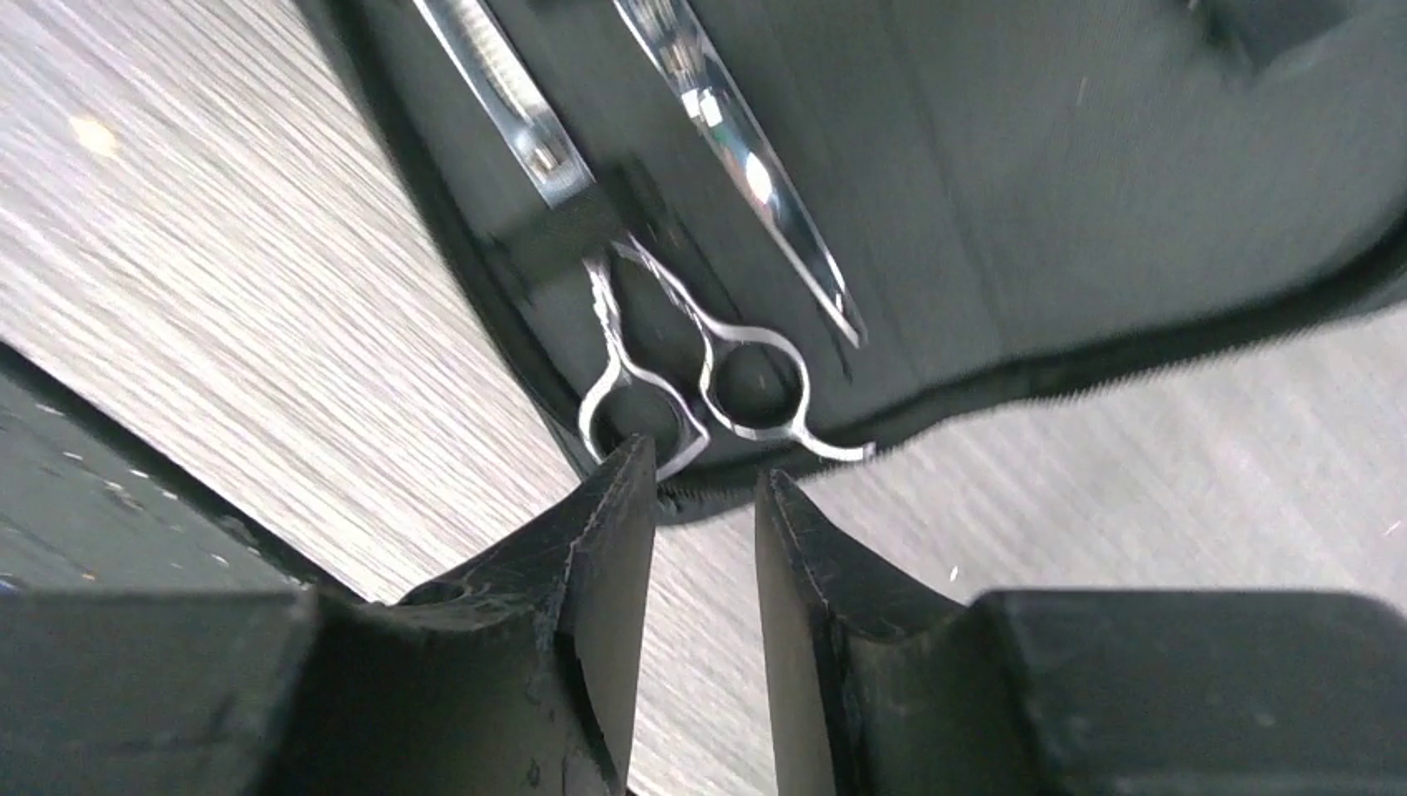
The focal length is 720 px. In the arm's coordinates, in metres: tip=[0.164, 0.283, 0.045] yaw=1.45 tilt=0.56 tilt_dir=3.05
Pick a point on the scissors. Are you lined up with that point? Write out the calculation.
Scissors: pixel (709, 360)
Spot straight below the gripper: (698, 423)
Gap right in the image ≈ 0.003 m
Gap up in the image ≈ 0.016 m
Image right, in the arm's axes = (cos(yaw), sin(yaw)) = (cos(1.45), sin(1.45)) = (0.121, 0.993)
Image up, in the arm's axes = (-sin(yaw), cos(yaw)) = (-0.993, 0.121)
Move = gap right * image right + gap up * image up = 0.003 * (0.121, 0.993) + 0.016 * (-0.993, 0.121) = (-0.016, 0.005) m
New position = tip + move = (0.164, 0.283) + (-0.016, 0.005) = (0.148, 0.288) m
Distance to move = sqrt((-0.016)^2 + 0.005^2) = 0.017 m
Lined up (within 0.02 m)? 0.017 < 0.02, so yes
